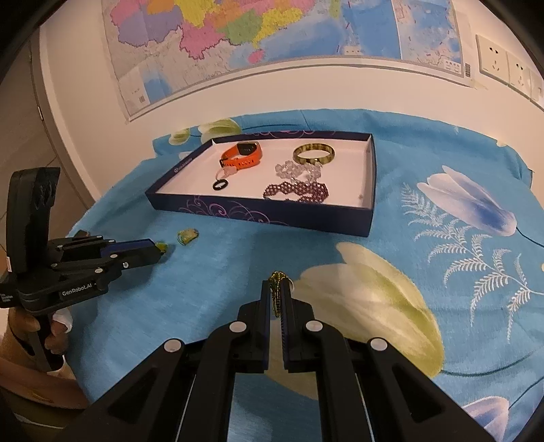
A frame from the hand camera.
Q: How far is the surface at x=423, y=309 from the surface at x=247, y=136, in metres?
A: Around 0.360 m, point to point.
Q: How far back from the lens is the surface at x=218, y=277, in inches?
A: Maybe 6.8 in.
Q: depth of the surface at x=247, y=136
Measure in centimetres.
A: About 34.3 cm.
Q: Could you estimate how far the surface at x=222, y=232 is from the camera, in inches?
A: It's roughly 8.3 in from the lens.
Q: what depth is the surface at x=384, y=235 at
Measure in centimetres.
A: It's 16.8 cm away.
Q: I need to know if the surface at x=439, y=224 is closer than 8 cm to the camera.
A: No.
